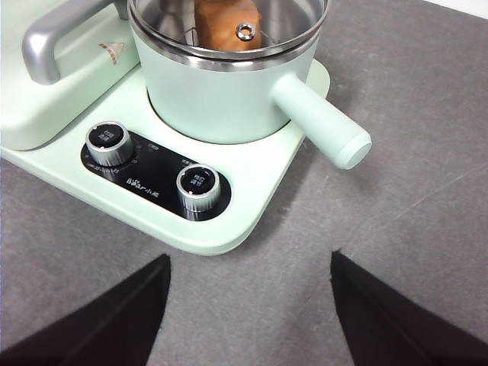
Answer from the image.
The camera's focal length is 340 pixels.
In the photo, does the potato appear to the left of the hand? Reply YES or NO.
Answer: YES.
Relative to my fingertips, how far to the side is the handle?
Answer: 50 millimetres to the right.
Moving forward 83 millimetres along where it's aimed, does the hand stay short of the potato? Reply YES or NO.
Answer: YES.
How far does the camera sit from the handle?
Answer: 247 millimetres.
